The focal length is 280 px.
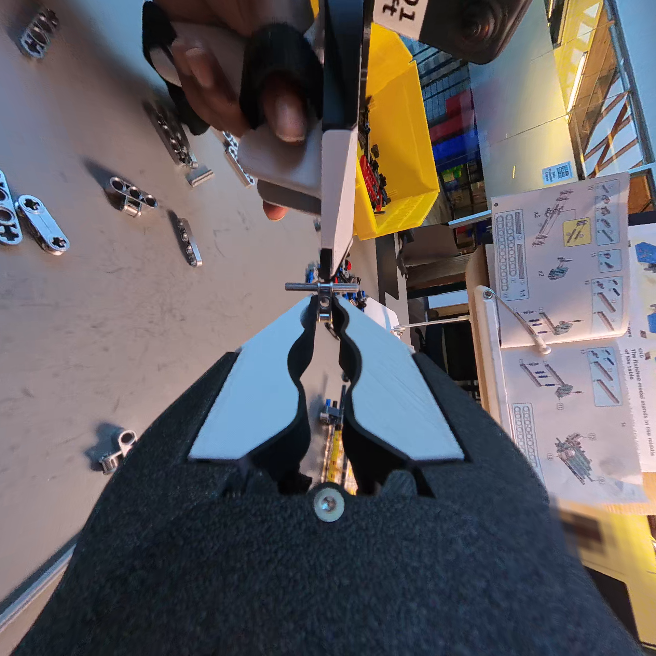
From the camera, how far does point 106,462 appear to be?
0.422ft

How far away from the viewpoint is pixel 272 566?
44 mm

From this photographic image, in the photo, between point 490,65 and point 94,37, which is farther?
point 490,65

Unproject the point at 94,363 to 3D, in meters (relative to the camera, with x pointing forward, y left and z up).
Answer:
(0.133, 0.113, -0.017)

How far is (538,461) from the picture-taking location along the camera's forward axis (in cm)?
32.2

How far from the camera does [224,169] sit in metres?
0.217

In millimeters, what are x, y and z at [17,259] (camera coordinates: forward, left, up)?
(116, 130, 29)

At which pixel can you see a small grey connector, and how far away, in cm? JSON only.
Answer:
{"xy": [325, 301], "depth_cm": 14.4}

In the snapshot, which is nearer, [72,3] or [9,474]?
[9,474]

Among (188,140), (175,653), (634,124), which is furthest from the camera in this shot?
(634,124)

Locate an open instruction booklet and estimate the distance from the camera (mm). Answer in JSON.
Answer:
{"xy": [568, 319], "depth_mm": 313}

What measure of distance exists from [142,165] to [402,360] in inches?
7.36

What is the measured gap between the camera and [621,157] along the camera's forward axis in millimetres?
3419

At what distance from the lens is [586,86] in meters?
3.731

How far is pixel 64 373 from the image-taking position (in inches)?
4.87

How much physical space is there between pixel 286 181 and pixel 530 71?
5.605 m

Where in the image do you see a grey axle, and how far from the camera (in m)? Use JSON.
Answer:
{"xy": [302, 286], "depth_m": 0.152}

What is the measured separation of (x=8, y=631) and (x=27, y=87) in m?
0.223

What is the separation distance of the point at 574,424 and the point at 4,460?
0.466m

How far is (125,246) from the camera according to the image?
0.151 metres
